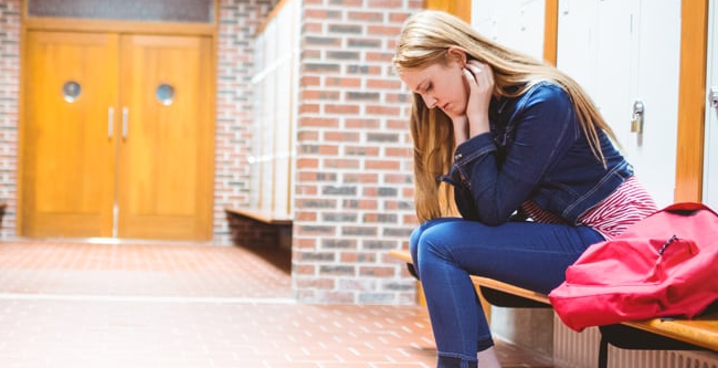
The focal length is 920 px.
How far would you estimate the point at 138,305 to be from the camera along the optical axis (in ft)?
15.8

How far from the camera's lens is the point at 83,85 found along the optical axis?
936 centimetres

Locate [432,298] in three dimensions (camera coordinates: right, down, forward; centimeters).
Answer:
(18, 29, 241)

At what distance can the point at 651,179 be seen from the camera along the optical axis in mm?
2906

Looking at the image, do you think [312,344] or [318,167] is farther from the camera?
[318,167]

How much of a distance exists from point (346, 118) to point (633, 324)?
3.31 meters

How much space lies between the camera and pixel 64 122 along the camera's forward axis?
9.31 metres

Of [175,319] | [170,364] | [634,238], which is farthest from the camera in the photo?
[175,319]

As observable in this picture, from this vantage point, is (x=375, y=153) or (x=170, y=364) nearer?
(x=170, y=364)

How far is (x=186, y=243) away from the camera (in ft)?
30.7

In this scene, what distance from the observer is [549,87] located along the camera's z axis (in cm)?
237

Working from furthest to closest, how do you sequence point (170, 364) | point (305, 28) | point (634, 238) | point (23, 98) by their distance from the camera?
point (23, 98), point (305, 28), point (170, 364), point (634, 238)

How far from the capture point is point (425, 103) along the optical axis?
2.60m

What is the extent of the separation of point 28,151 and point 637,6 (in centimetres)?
761

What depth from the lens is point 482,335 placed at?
2.46m

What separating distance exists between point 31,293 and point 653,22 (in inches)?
145

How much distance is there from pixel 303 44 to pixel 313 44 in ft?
0.19

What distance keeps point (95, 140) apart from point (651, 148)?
7.45m

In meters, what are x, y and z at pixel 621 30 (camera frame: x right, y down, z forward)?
(0.83, -0.49, 3.05)

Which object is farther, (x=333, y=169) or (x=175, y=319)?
(x=333, y=169)

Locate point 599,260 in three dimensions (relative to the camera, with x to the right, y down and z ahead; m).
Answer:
(0.55, 0.18, 2.24)

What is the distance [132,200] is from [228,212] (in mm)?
1016

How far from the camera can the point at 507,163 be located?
7.80 feet
